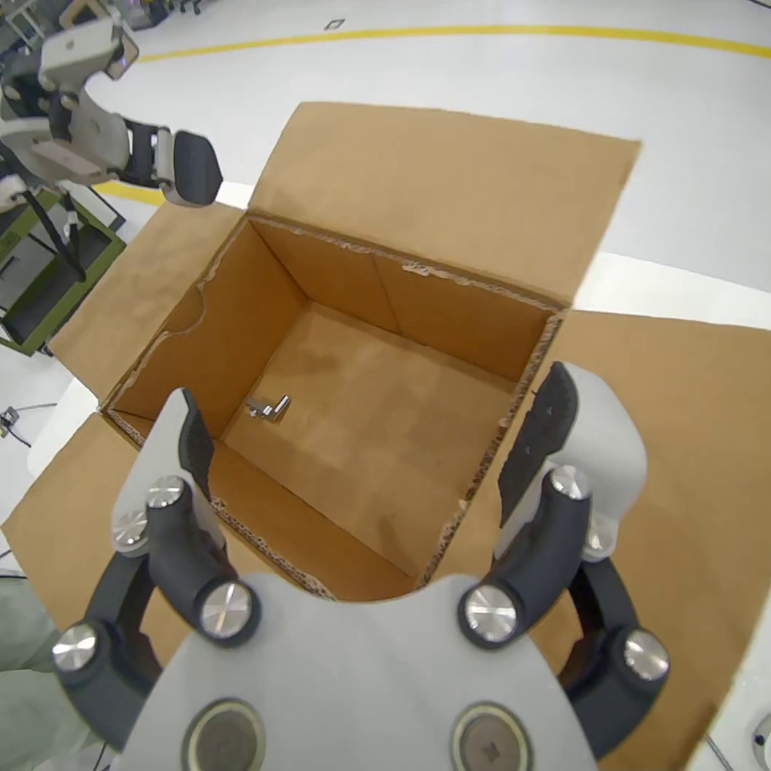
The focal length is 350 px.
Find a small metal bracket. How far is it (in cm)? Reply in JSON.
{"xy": [272, 413], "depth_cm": 40.9}
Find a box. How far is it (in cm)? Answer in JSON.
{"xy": [396, 279], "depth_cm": 30.6}
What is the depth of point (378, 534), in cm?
34.6
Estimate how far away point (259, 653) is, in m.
0.053
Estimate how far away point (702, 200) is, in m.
1.035
